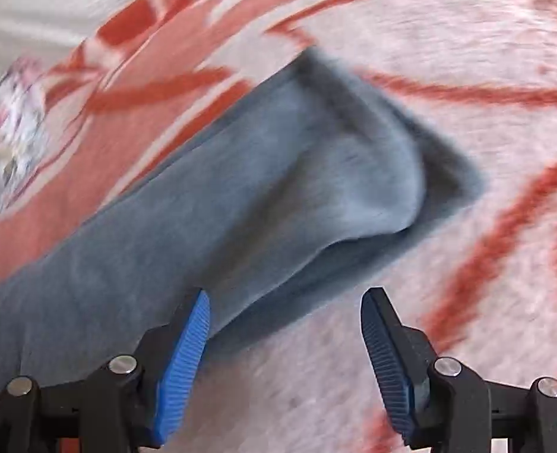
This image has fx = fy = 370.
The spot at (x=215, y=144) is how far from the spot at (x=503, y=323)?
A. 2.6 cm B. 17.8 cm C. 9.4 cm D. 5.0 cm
B
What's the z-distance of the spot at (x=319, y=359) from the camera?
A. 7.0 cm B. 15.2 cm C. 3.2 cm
B
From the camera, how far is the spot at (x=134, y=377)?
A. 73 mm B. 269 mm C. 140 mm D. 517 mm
A
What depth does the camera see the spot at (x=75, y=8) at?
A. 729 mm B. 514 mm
B
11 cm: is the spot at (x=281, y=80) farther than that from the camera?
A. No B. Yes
B
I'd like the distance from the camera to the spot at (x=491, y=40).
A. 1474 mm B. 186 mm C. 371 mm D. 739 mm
B
